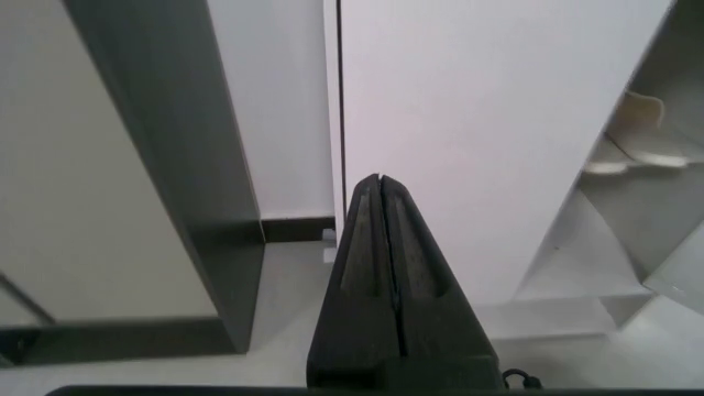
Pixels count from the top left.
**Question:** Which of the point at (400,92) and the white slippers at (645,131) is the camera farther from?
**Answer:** the white slippers at (645,131)

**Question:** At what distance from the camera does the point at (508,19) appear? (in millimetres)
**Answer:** approximately 273 mm

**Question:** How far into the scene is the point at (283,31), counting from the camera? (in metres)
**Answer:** approximately 0.533 m

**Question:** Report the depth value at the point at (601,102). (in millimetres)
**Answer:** approximately 325 mm

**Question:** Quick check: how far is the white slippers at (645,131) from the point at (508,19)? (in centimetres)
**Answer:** approximately 35.6 cm

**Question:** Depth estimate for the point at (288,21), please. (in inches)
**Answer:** approximately 20.7 in

